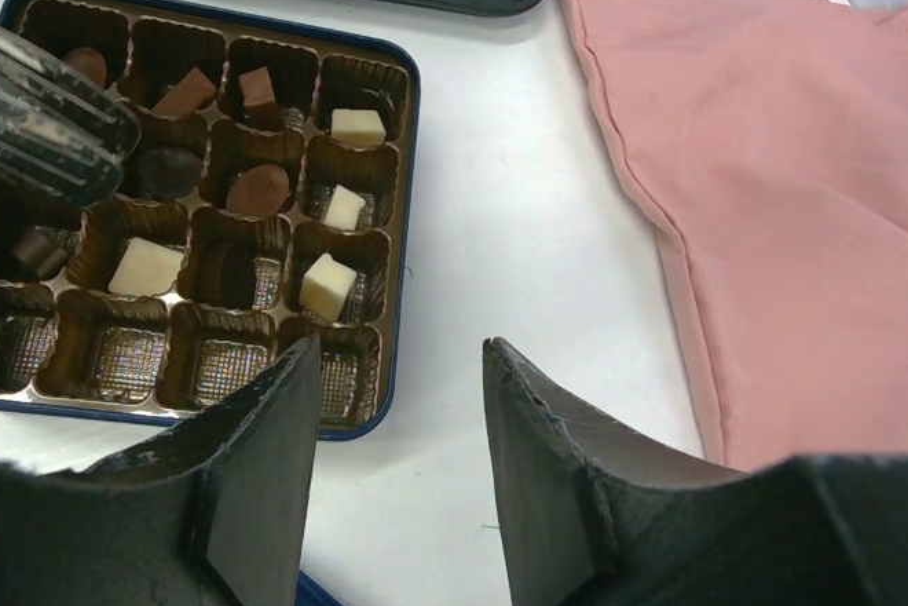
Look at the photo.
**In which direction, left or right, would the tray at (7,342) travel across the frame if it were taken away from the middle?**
Left

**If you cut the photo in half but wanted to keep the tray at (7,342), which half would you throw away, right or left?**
Right

